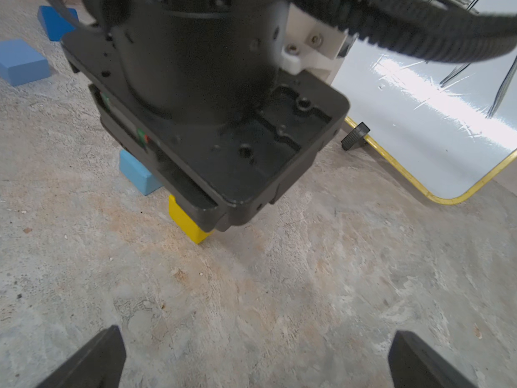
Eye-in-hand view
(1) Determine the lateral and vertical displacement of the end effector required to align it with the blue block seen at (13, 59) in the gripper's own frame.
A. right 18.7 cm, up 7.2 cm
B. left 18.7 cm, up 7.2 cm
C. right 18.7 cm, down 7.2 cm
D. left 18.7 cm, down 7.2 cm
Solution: B. left 18.7 cm, up 7.2 cm
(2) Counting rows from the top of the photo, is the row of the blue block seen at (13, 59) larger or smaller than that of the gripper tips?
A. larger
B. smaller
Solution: B. smaller
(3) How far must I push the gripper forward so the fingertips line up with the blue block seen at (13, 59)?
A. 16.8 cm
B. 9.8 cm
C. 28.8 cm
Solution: A. 16.8 cm
